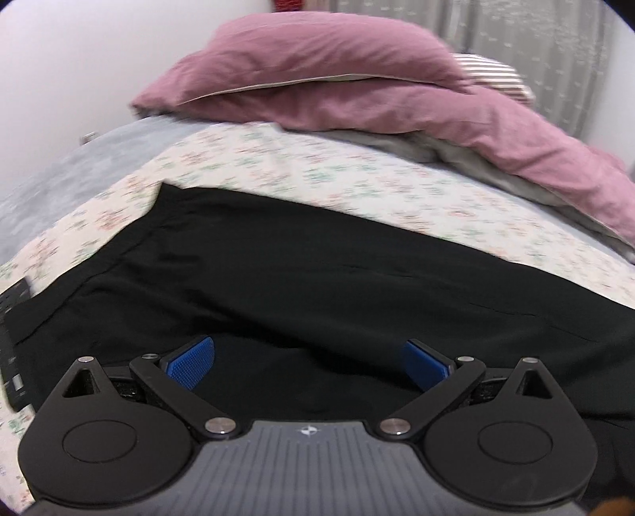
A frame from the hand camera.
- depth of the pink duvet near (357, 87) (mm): 532
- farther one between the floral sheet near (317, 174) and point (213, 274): floral sheet near (317, 174)
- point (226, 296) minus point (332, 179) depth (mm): -196
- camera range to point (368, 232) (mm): 328
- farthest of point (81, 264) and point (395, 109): point (395, 109)
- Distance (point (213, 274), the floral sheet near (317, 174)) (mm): 261
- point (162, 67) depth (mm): 1040
